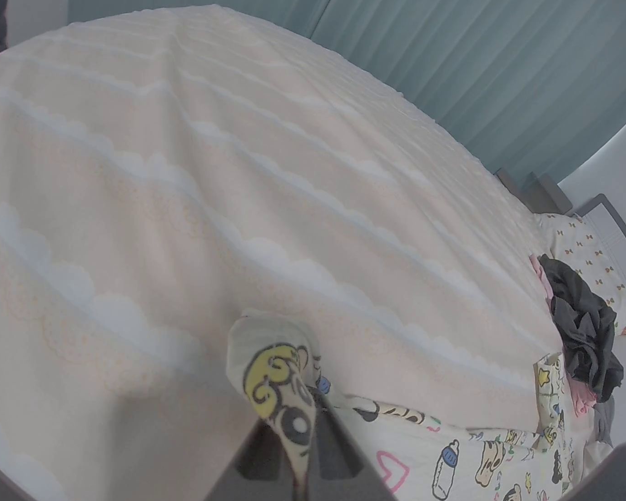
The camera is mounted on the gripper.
In this image, the depth of pixel (146, 351) is roughly 0.075 metres.
Seen from the camera, pixel (463, 377) lies at a depth of 0.152 metres.
Checking pixel (411, 451) against pixel (469, 291), the farther from the camera turns out to be pixel (469, 291).
In this image, the depth of pixel (469, 305) is roughly 0.206 metres.
The distance between the camera and pixel (112, 378) comes out to 0.063 metres.
A string stretched from pixel (112, 378) to pixel (469, 305) would measure 0.272 metres.
